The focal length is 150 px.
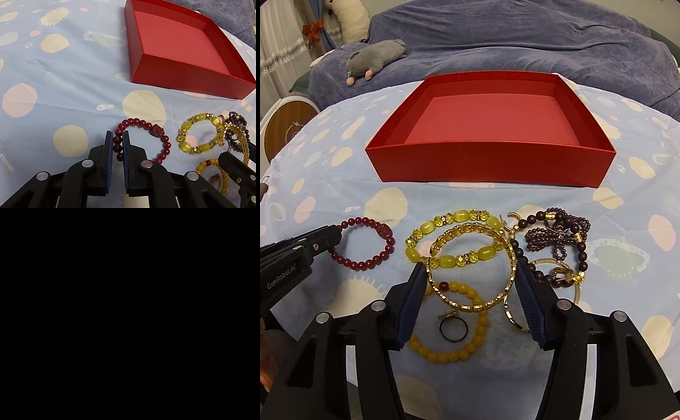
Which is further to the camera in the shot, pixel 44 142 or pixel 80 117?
pixel 80 117

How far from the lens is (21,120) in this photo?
12.7 cm

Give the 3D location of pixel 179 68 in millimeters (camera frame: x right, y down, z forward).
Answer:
(61, -40, 164)

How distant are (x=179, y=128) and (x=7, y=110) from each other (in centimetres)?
20.2

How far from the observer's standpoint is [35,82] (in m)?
0.15

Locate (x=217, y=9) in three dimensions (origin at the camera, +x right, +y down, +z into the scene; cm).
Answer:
(69.7, -69.5, 80.3)

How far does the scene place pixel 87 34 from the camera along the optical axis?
218 millimetres

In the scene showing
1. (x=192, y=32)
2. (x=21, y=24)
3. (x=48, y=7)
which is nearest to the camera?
(x=21, y=24)

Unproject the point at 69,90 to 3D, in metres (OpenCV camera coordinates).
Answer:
(-0.067, -0.016, 0.161)

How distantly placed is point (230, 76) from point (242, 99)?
114 millimetres

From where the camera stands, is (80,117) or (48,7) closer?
(80,117)

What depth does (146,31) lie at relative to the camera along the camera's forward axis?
266 mm

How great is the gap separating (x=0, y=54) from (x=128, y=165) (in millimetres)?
244

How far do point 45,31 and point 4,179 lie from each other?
232mm

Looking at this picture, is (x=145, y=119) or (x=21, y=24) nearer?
(x=145, y=119)

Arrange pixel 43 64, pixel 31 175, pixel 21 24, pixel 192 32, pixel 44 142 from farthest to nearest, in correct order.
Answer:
pixel 192 32 → pixel 21 24 → pixel 43 64 → pixel 44 142 → pixel 31 175

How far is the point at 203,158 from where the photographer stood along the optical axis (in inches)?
6.17

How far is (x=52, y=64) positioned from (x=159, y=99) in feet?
0.48

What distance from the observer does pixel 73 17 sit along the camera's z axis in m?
0.24

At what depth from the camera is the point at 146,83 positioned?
0.18 meters

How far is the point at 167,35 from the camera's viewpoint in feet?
0.91

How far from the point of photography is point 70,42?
20.1 centimetres

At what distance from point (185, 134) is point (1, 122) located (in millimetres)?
212
